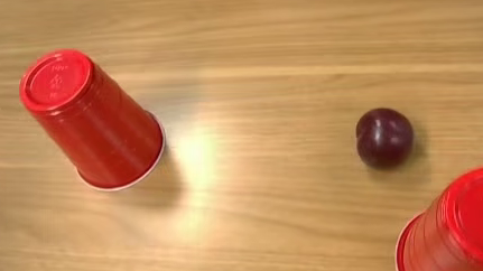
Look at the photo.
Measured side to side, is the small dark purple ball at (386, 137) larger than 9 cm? No
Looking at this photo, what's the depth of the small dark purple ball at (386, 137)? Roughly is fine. 36 cm.
